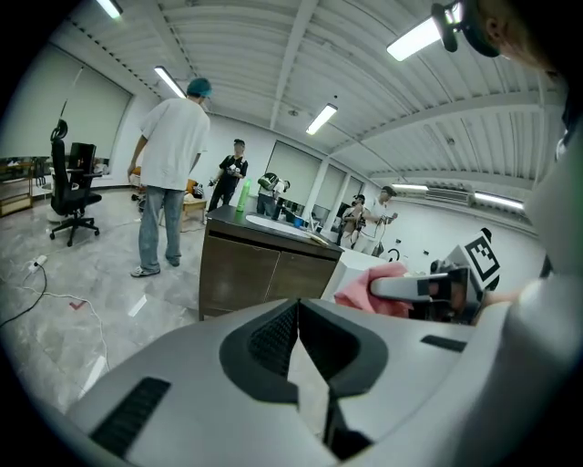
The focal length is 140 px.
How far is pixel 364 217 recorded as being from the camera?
6.547 ft

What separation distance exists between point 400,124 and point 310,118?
1.95 metres

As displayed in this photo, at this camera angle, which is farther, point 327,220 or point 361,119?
point 327,220

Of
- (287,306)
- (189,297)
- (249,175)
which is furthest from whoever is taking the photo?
(249,175)

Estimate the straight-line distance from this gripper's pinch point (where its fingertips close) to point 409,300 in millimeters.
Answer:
139

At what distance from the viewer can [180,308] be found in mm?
765

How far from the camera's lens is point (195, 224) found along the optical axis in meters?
2.25

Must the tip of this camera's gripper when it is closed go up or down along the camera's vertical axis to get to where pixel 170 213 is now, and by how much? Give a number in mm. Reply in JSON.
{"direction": "up", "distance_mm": 234}

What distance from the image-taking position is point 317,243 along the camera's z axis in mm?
805

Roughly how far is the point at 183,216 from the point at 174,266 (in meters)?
1.76

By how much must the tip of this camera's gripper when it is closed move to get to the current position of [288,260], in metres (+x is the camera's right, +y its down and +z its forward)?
(-0.039, 0.095, 0.648)

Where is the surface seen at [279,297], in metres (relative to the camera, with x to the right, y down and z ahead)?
(-0.093, 0.404, 0.821)

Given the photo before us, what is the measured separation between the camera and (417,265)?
3506 mm

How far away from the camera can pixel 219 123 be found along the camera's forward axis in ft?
9.89

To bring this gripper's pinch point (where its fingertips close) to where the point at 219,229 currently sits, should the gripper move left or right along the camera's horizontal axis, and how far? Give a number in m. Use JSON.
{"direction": "left", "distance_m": 0.353}

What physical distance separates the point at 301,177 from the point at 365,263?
351.3 cm

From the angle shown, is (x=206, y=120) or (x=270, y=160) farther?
(x=270, y=160)

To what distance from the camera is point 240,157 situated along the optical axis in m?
2.36

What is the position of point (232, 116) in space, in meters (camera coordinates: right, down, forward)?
(-1.696, -3.260, 2.954)

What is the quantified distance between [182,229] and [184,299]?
1500mm

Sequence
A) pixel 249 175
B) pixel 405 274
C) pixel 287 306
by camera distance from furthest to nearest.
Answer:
pixel 249 175 → pixel 405 274 → pixel 287 306

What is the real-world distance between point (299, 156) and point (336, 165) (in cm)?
131.6

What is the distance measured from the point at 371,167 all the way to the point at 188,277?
5197 millimetres

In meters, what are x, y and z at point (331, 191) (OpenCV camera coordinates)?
(1.284, -1.445, 4.571)

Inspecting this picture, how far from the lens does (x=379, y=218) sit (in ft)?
6.25

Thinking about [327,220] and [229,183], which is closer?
[229,183]

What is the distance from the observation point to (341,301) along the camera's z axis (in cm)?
17.2
